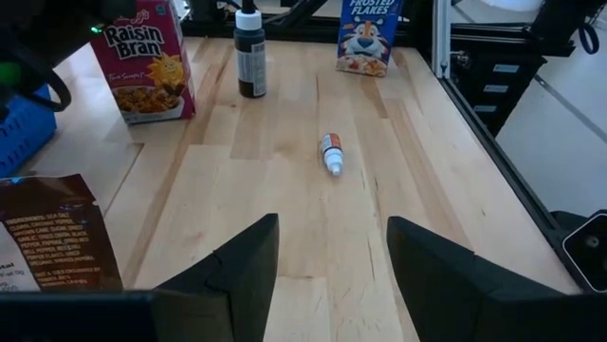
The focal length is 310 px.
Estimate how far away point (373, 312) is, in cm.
20.3
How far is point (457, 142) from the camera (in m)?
0.343
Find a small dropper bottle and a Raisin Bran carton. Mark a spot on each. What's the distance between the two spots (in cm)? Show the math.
Small dropper bottle: pixel (329, 153), depth ≈ 29.3 cm
Raisin Bran carton: pixel (140, 58), depth ≈ 28.6 cm
Gap across the image ≈ 19.9 cm
Depth gap = 29.3 - 28.6 = 0.7 cm
Straight-line distance = √(gap across the image² + depth gap²) = √(19.9² + 0.7²) = 19.9 cm
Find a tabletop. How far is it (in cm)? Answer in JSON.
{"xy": [285, 180], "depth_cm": 28.4}
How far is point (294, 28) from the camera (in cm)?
50.8
